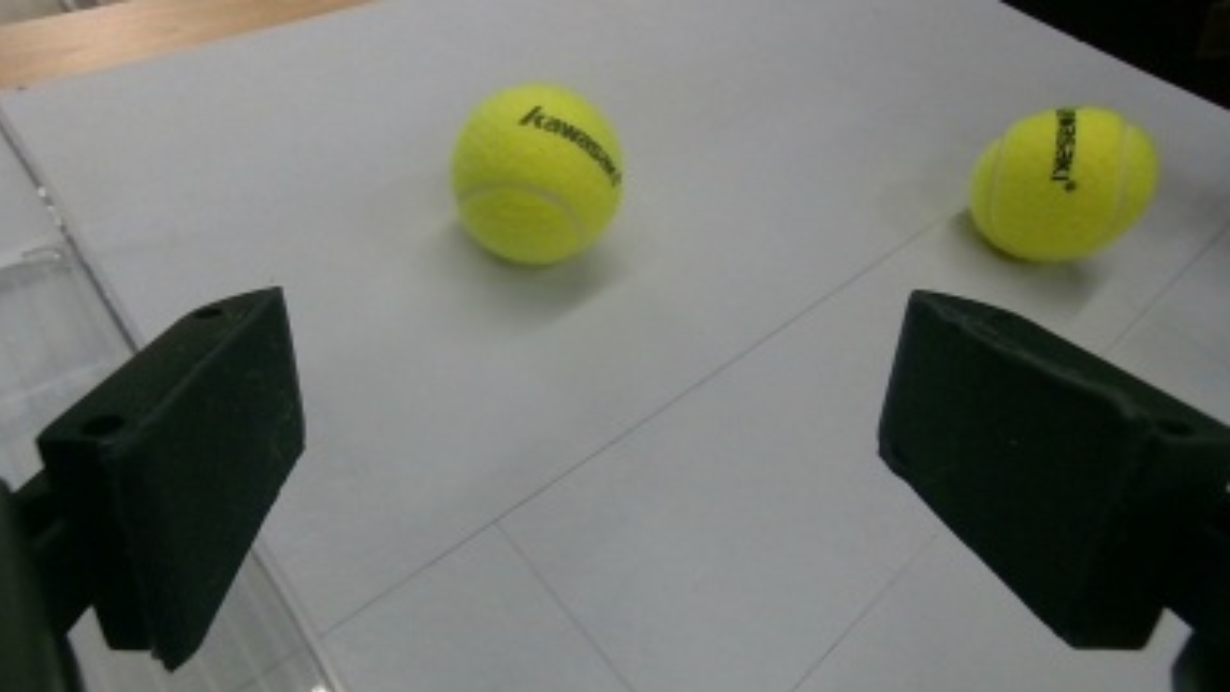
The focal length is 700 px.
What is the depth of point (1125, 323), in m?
0.315
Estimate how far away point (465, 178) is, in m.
0.250
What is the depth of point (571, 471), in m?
0.228
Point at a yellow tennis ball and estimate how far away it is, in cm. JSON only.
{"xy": [1067, 175], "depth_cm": 28.5}
